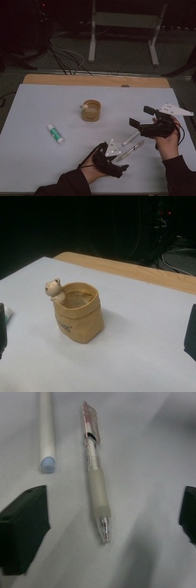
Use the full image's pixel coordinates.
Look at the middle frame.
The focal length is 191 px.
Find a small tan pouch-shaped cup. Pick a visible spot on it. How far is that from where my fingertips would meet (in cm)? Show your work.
Where the fingertips would meet: at (90, 311), depth ≈ 11.2 cm
Small tan pouch-shaped cup: at (79, 311), depth ≈ 27.6 cm
Ahead = object depth − fingertip depth = 27.6 − 11.2 = 16.4 cm
Right of the fingertips ≈ -0.4 cm
Down from the fingertips ≈ 1.0 cm
Distance = √(ahead² + right² + down²) = √(16.4² + (-0.4)² + 1.0²) = 16.4 cm
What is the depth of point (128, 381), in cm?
24.9
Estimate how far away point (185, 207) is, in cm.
162.6
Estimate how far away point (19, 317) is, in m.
0.416
